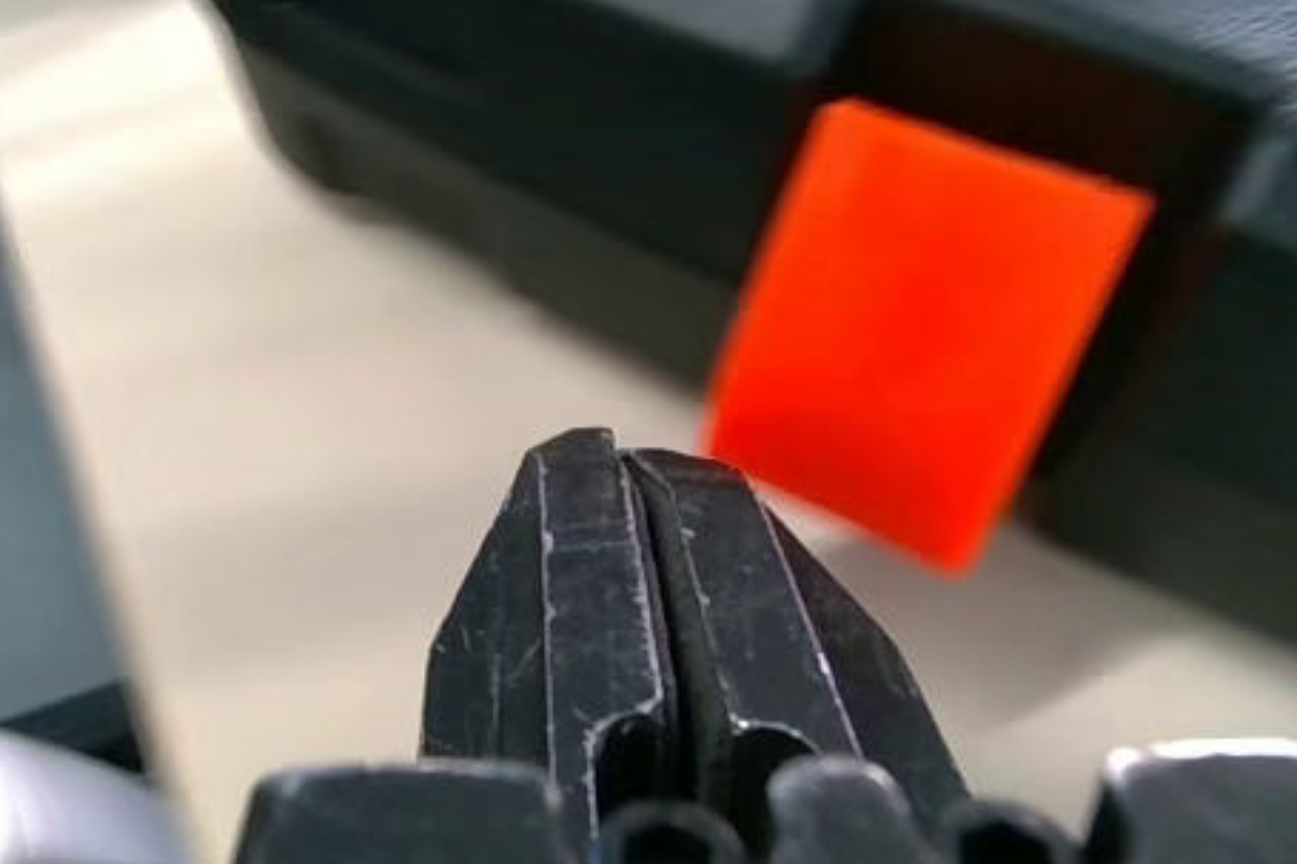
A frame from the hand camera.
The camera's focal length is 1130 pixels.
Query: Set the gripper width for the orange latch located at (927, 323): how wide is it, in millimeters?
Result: 31 millimeters
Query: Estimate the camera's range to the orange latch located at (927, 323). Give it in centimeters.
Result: 10.6 centimeters
